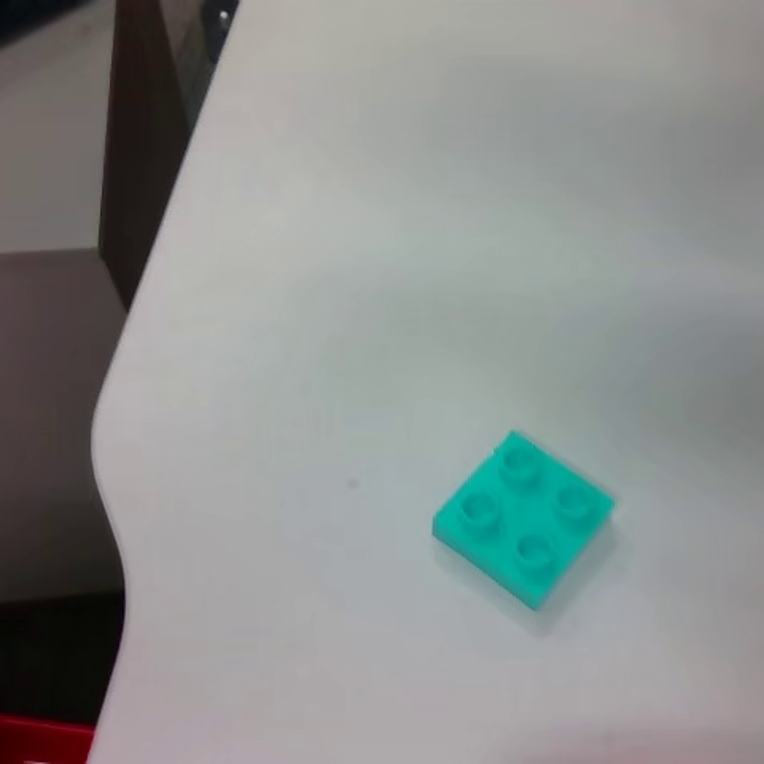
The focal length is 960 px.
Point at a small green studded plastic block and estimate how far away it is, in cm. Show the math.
Pixel: (522, 516)
Endpoints: (470, 477), (576, 556)
Apparent size = √((576 - 470)² + (556 - 477)²) = 132 px
Real size ≈ 3.0 cm
Depth = focal length · real size / apparent size = 960 · 3.0 / 132 = 21.8 cm
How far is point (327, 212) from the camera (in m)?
0.279
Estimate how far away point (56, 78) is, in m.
0.599
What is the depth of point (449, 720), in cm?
20.6
